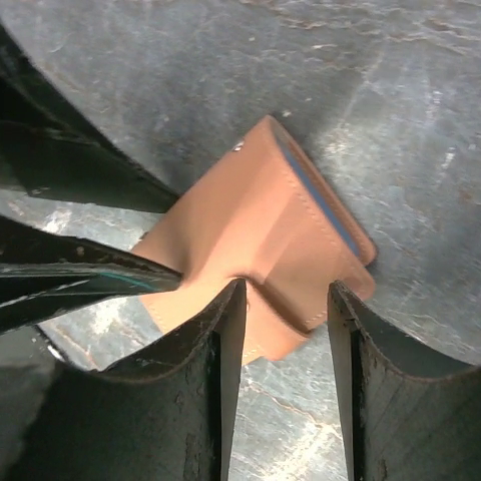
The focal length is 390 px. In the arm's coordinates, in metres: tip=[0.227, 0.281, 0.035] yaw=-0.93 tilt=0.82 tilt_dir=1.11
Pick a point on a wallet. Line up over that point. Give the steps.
Wallet: pixel (263, 241)
Where the gripper would land: (294, 282)
Offset right in the image: about -0.014 m
Offset up in the image: about 0.017 m
Image right, in the arm's axes = (cos(yaw), sin(yaw)) = (cos(-0.93), sin(-0.93)) = (0.598, -0.802)
Image up, in the arm's axes = (-sin(yaw), cos(yaw)) = (0.802, 0.598)
Move = offset right * image right + offset up * image up = -0.014 * (0.598, -0.802) + 0.017 * (0.802, 0.598) = (0.005, 0.021) m
New position = tip + move = (0.227, 0.281) + (0.005, 0.021) = (0.232, 0.302) m
Length of the move = sqrt(0.005^2 + 0.021^2) = 0.022 m
Lined up already (within 0.02 m)? 0.022 >= 0.02, so no
